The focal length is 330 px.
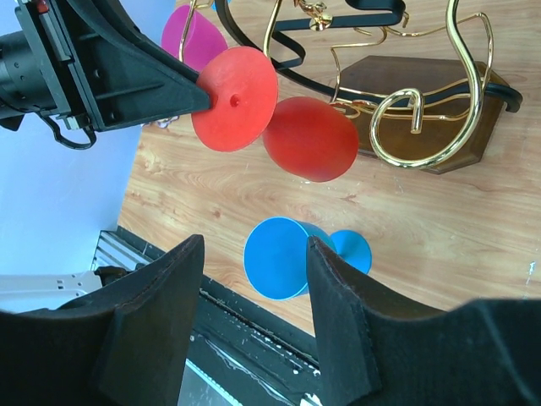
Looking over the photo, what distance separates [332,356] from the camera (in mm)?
90

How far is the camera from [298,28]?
302 millimetres

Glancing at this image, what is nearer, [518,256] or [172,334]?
[172,334]

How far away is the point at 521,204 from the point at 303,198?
0.270 meters

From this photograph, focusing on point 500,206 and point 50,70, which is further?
point 500,206

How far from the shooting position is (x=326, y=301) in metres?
0.100

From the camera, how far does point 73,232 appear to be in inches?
32.53

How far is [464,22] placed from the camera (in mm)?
405

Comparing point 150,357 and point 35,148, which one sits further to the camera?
point 35,148

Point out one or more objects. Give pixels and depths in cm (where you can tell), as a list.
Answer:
- magenta glass (193, 38)
- rack (427, 115)
- bowl (309, 139): 28.3 cm

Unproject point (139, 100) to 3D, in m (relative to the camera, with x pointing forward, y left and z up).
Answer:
(0.238, 0.094, 0.073)

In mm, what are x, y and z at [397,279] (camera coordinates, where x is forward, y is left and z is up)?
(409, -162, -98)

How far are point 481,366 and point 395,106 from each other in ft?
1.394

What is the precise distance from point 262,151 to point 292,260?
260 millimetres

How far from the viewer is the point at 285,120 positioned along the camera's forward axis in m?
0.276

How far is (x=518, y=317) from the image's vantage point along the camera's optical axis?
0.108 ft

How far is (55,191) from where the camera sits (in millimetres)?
770

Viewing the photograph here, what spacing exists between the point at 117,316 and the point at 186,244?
0.219 ft
